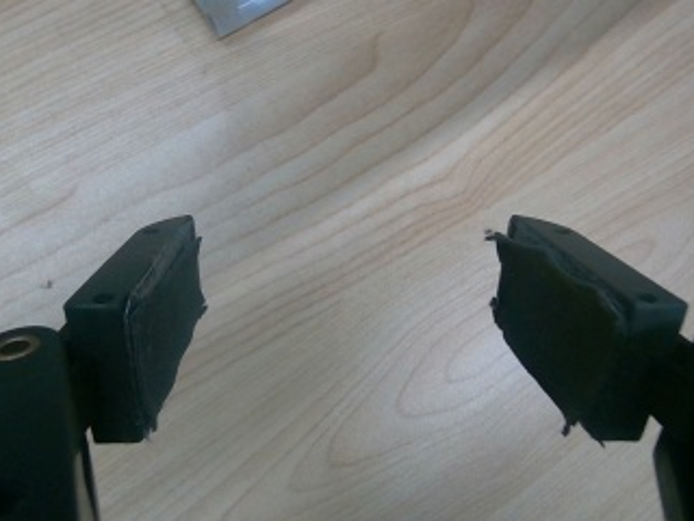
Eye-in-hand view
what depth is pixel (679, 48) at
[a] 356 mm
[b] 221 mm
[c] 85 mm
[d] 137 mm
[b] 221 mm
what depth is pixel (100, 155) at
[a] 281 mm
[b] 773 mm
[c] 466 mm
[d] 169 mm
[d] 169 mm
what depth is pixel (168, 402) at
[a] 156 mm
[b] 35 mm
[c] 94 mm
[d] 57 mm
[a] 156 mm
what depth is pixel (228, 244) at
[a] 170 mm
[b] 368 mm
[a] 170 mm
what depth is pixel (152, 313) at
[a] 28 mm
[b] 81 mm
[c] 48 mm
[b] 81 mm
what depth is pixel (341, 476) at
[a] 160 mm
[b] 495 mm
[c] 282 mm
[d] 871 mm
[a] 160 mm
